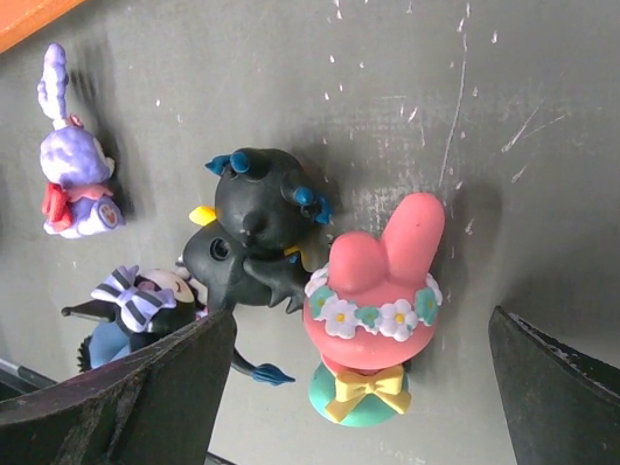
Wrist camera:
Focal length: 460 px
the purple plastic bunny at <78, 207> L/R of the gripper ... Left
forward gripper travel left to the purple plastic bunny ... 8.3 cm
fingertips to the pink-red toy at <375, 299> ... 1.8 cm
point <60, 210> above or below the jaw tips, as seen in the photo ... Above
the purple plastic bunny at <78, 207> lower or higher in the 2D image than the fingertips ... Higher
